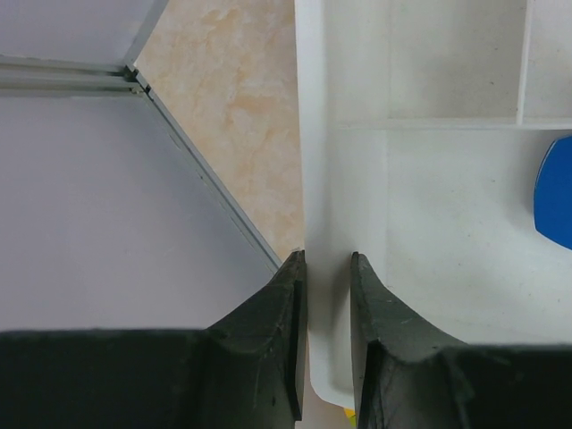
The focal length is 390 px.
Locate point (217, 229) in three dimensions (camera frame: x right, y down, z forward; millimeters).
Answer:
(-92, 20, 544)

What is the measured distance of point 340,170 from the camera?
132mm

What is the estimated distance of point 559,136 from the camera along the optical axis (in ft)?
0.418

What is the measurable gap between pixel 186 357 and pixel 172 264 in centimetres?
44.9

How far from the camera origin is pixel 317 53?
117 mm

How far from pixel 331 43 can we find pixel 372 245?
0.082 m

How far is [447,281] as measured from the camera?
0.547 feet

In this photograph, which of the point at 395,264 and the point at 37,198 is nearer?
the point at 395,264

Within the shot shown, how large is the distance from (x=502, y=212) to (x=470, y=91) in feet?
0.165

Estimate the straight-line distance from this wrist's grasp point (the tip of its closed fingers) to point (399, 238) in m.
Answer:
0.043

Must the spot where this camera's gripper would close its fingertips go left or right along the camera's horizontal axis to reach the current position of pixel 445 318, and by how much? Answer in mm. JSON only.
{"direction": "right", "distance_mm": 57}

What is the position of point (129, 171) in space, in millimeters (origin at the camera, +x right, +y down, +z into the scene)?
(-194, -54, 505)

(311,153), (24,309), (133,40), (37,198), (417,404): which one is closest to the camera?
(417,404)

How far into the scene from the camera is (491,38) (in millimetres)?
137

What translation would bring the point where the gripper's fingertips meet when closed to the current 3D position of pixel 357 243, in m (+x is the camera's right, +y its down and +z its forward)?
(0.012, -0.008, 0.000)

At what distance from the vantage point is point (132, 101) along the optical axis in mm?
579

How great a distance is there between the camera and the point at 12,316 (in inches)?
13.34

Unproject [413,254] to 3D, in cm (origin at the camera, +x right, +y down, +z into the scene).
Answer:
(5.8, 1.8, 17.2)

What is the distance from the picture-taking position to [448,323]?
17.0 centimetres

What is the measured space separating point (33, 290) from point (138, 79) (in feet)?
1.034

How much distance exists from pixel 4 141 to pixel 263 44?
0.285 metres

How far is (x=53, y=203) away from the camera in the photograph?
16.47 inches

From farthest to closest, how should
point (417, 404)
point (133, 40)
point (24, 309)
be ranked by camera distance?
point (133, 40), point (24, 309), point (417, 404)

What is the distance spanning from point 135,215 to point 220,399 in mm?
461

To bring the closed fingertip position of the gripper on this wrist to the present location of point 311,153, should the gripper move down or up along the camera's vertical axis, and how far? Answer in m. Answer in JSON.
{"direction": "up", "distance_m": 0.039}

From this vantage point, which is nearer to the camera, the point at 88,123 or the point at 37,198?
the point at 37,198
